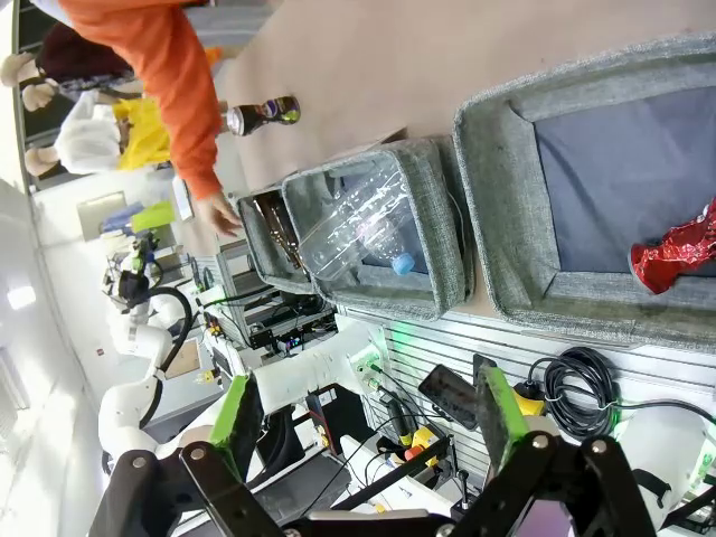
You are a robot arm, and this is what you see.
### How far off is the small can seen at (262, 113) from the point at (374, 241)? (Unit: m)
about 0.332 m

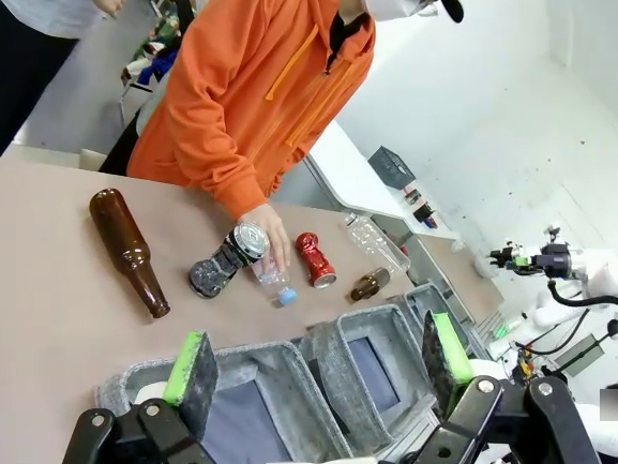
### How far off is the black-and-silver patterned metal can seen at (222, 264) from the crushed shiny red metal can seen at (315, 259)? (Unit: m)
about 0.312 m

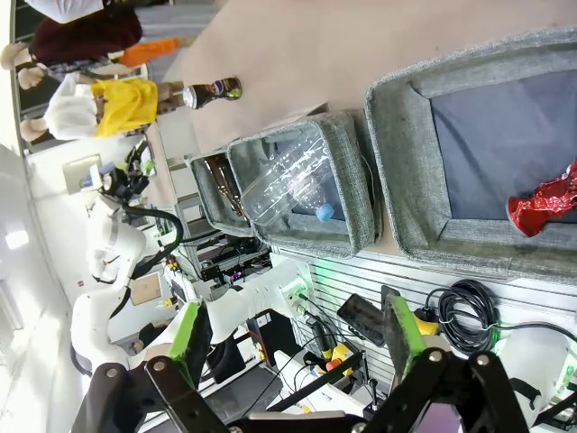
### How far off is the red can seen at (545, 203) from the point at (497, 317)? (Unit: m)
about 0.359 m

